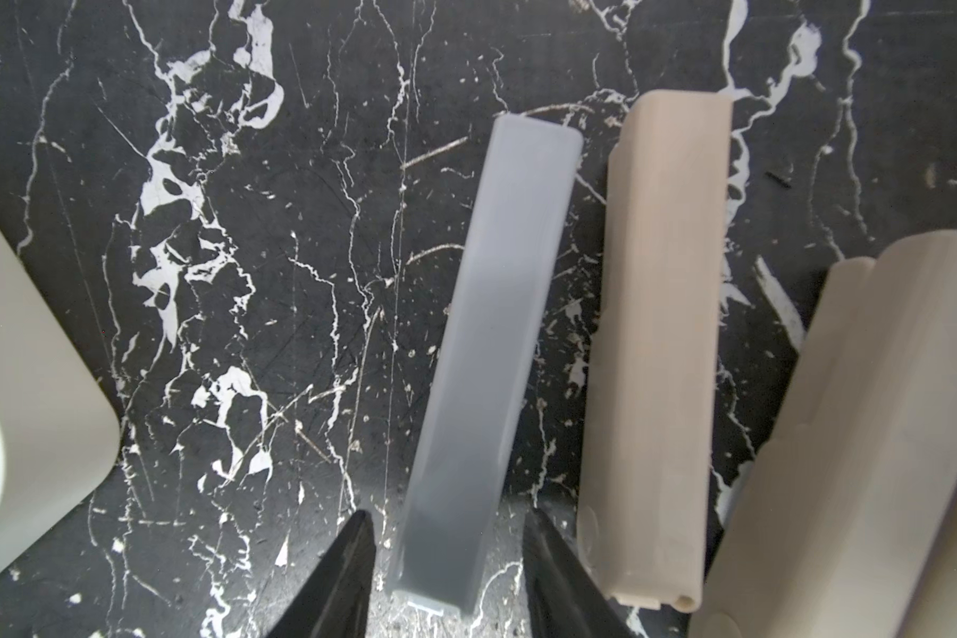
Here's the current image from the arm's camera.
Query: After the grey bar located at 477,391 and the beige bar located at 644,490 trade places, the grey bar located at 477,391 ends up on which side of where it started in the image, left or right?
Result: right
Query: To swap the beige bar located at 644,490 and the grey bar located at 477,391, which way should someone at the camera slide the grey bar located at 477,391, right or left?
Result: right
